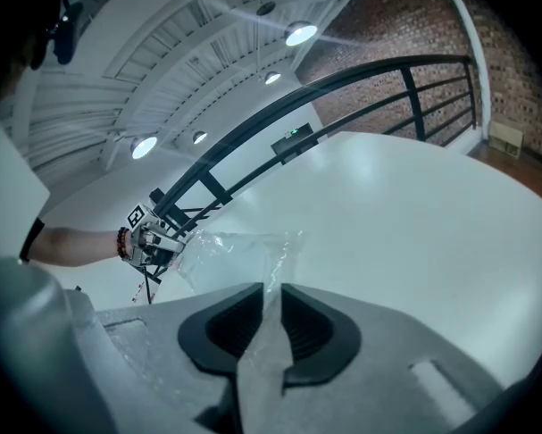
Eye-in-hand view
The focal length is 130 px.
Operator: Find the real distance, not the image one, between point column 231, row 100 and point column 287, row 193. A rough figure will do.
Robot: Around 552 centimeters.
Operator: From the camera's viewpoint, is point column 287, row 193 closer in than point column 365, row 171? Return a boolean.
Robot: False
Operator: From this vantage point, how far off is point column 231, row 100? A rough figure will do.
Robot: Around 377 centimeters.
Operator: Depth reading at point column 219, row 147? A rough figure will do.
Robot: Around 58 centimeters.
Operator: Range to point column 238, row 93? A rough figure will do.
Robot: Around 368 centimeters.
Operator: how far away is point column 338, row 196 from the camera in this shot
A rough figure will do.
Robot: Around 19 centimeters.
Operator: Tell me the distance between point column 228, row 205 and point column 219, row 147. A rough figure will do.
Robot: Around 31 centimeters.
